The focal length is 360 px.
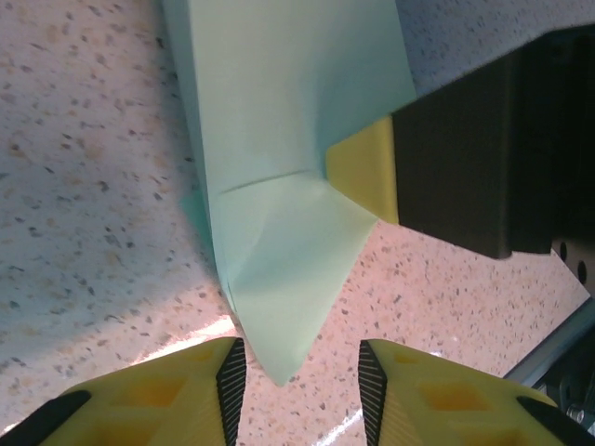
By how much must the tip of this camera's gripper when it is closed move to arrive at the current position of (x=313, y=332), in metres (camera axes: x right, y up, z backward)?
(0.006, -0.016, -0.072)

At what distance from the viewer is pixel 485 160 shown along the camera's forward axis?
0.09 metres

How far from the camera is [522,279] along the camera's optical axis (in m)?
0.25

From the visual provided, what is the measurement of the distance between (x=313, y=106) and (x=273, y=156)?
29 mm

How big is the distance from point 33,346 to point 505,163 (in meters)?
0.15

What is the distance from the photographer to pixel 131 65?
12.0cm

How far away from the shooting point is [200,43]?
12.7 centimetres

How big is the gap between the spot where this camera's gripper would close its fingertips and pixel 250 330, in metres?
0.06

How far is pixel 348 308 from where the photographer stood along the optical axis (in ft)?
0.57

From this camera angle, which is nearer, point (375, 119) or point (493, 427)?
point (493, 427)

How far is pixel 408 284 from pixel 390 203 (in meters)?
0.09

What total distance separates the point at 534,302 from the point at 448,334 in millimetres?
92

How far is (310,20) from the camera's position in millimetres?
150

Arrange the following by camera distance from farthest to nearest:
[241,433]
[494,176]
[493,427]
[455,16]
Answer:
[455,16] > [241,433] > [494,176] > [493,427]

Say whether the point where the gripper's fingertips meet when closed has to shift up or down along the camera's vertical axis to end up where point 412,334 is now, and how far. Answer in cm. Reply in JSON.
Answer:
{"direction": "down", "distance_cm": 2.7}

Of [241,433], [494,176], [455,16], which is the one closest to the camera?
[494,176]

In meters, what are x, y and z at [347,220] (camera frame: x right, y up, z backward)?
(0.023, 0.001, -0.168)

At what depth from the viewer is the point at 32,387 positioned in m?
0.11

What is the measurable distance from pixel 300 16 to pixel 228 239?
0.10 meters

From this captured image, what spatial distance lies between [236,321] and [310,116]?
91 mm

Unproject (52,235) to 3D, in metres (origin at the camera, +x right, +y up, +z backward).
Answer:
(-0.078, -0.004, -0.114)

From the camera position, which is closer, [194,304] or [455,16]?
[194,304]

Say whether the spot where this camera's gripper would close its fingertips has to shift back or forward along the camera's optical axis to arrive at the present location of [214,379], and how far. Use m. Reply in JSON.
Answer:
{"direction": "back", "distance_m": 0.025}

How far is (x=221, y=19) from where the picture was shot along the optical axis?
0.427 ft

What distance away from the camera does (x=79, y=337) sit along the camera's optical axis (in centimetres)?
12.0

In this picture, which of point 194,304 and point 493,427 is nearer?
point 493,427

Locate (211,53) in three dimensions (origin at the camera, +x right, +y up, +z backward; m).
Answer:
(-0.031, 0.061, -0.131)
